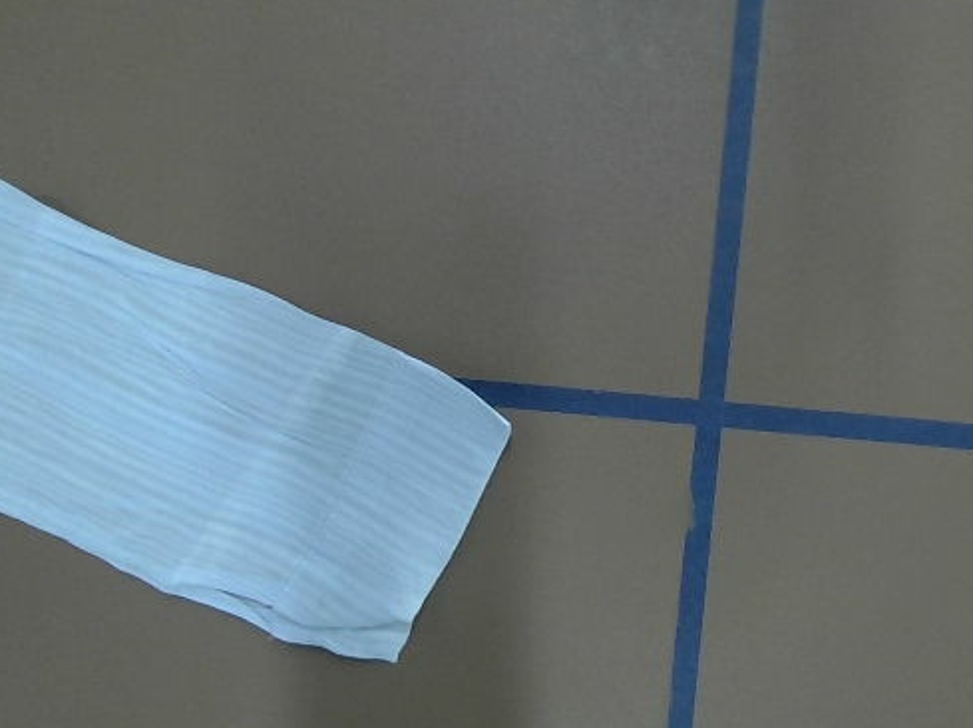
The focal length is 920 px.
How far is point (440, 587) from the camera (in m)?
0.357
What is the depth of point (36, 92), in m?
0.358
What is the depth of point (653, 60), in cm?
35.0
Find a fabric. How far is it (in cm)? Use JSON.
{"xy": [255, 458], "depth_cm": 35.5}
